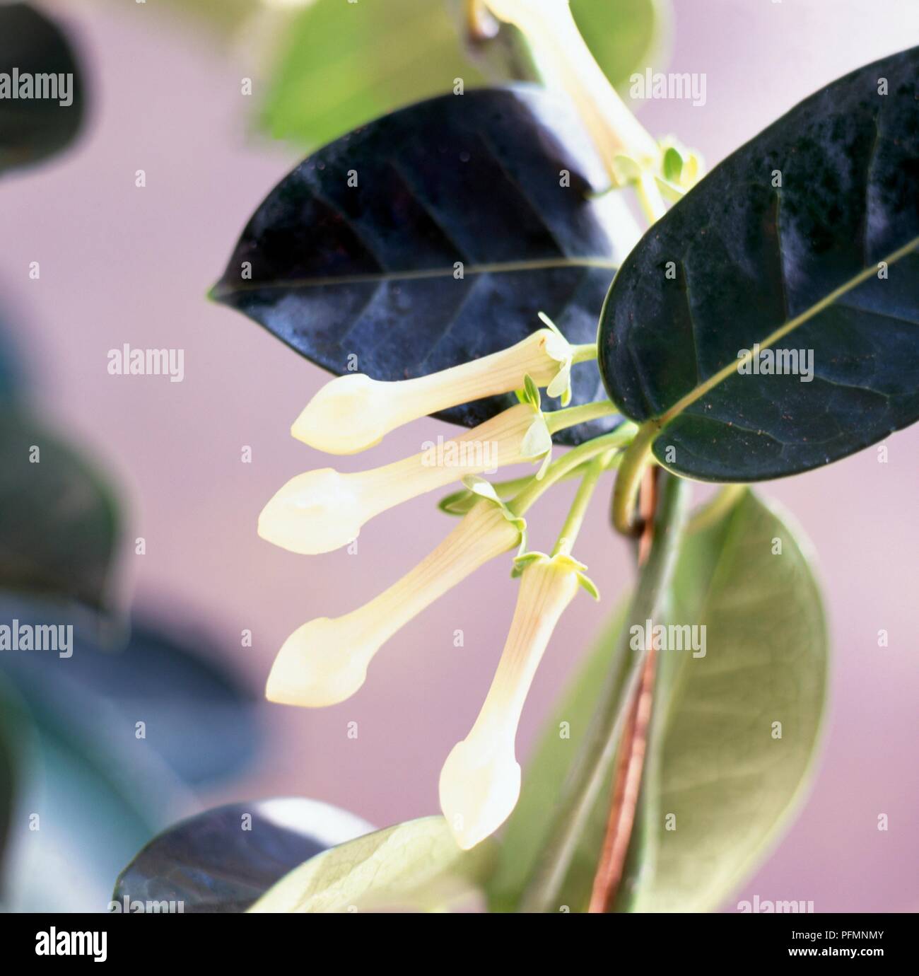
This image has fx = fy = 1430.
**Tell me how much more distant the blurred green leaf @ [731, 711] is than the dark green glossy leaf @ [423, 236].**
Measured from the camera, the blurred green leaf @ [731, 711] sits behind the dark green glossy leaf @ [423, 236] by 3.0 centimeters.

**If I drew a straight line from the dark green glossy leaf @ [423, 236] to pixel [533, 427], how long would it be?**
Straight-line distance, the dark green glossy leaf @ [423, 236] to pixel [533, 427]: 3.8 centimeters.

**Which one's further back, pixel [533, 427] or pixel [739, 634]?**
Between pixel [533, 427] and pixel [739, 634], the more distant from the lens is pixel [739, 634].

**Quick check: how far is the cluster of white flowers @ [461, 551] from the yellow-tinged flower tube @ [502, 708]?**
The estimated distance from the yellow-tinged flower tube @ [502, 708] to the cluster of white flowers @ [461, 551] is 2.0 centimeters.

